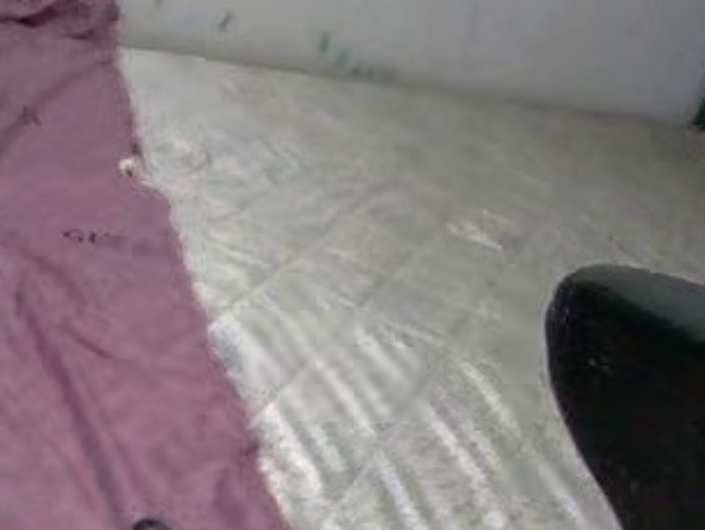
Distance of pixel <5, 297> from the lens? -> From where the picture was taken, pixel <5, 297> is about 754mm away.
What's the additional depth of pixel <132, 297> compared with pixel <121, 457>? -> The extra depth of pixel <132, 297> over pixel <121, 457> is 180mm.
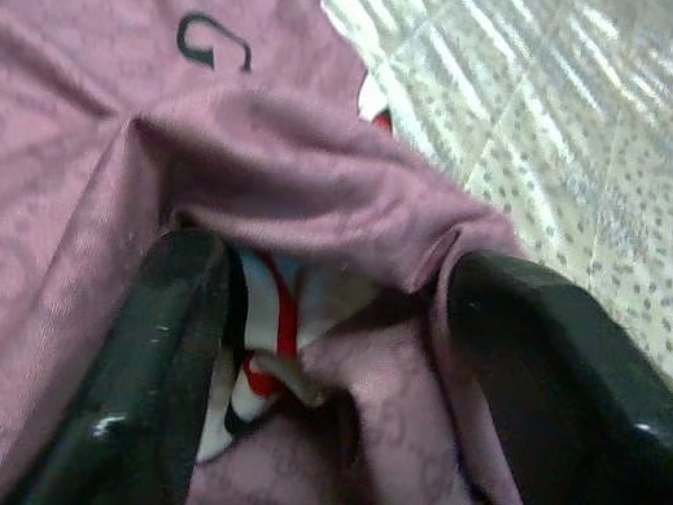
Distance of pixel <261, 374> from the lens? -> From where the picture was taken, pixel <261, 374> is about 124mm away.
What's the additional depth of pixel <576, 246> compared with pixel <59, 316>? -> The extra depth of pixel <576, 246> over pixel <59, 316> is 255mm.
